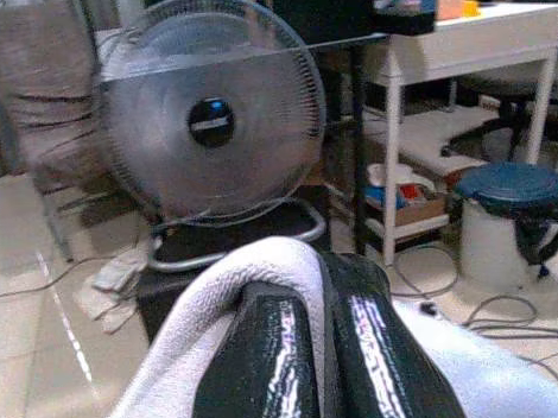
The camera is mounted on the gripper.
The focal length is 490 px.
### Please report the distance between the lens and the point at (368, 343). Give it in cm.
About 6.7 centimetres

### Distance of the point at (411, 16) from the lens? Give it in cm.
About 109.9 centimetres

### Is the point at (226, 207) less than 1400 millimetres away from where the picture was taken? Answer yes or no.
Yes

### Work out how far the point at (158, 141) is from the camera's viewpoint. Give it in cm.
About 94.4 centimetres

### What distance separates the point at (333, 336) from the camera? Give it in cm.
About 7.2 centimetres

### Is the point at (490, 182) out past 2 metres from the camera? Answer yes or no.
No

